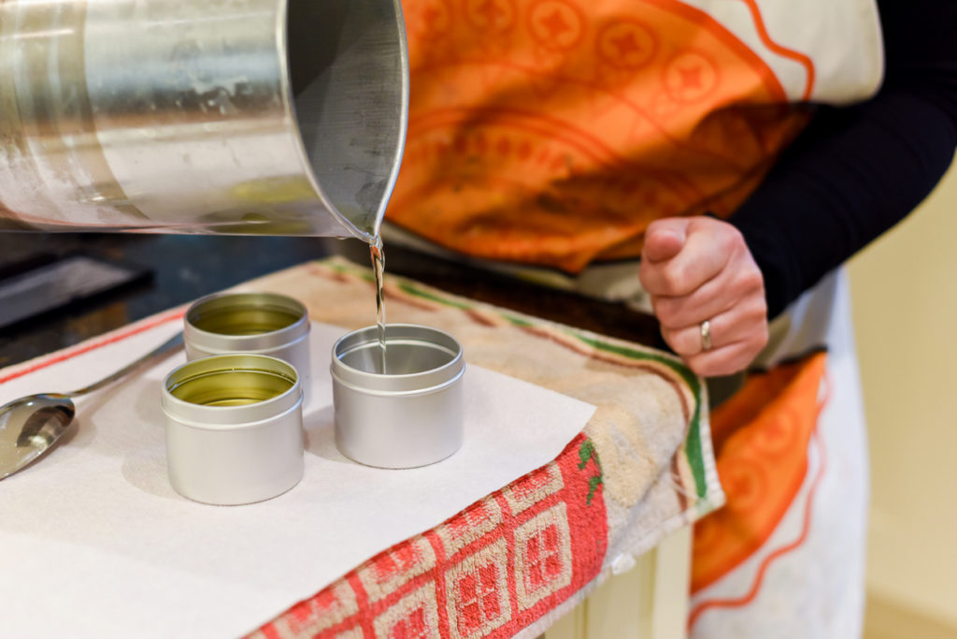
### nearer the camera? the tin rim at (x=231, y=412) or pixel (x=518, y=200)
the tin rim at (x=231, y=412)

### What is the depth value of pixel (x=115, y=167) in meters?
about 0.573 m

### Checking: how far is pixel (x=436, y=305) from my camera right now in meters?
about 0.840 m

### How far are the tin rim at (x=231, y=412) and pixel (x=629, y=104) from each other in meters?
about 0.359 m

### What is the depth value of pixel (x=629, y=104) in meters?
about 0.833 m

